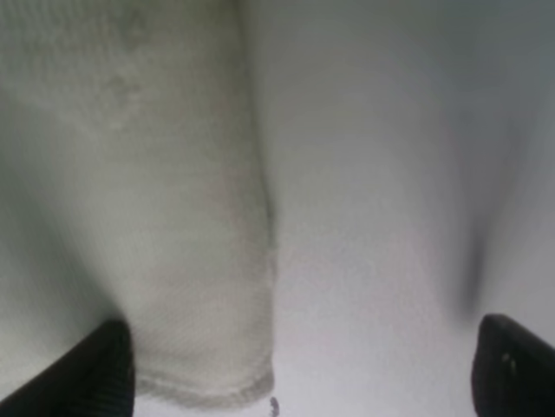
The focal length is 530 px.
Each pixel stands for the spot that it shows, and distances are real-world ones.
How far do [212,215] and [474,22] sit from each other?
63 millimetres

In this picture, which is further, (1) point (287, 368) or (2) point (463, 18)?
(1) point (287, 368)

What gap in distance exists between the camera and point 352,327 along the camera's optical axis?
125 mm

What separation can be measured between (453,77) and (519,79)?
0.043 feet

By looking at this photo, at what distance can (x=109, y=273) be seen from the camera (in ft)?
0.37

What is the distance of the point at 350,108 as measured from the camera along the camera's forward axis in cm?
10.4

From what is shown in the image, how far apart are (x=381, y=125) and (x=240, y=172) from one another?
3.0cm

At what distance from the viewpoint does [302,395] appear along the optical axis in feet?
0.43

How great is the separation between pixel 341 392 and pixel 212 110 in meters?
0.08

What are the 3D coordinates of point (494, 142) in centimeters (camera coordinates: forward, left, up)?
(10.9, -4.5, 1.3)

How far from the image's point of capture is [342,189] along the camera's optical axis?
0.364ft

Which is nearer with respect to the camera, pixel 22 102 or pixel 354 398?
pixel 22 102

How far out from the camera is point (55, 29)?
94mm

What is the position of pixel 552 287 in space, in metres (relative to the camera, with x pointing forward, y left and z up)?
(0.125, -0.065, -0.019)

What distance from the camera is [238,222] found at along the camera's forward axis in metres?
0.11

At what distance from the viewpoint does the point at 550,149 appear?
110 millimetres

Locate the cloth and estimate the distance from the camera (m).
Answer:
(173, 217), 0.109 m
